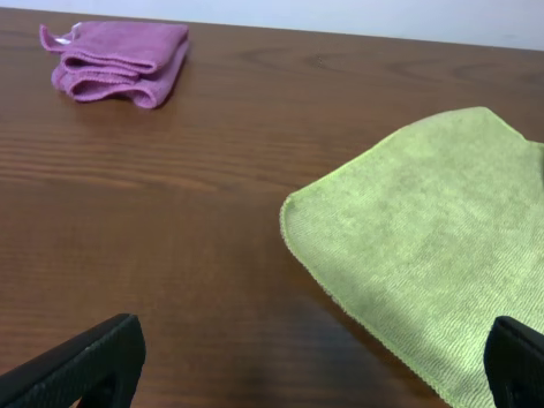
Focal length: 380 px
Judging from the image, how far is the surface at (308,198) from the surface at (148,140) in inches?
Just about 6.5 inches.
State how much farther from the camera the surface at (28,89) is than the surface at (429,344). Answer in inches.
Close to 7.7 inches.
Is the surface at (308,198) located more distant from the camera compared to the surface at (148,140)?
No
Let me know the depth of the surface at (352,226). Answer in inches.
That's 11.6 inches.
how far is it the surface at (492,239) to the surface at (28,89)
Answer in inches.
Best guess: 18.9 inches.
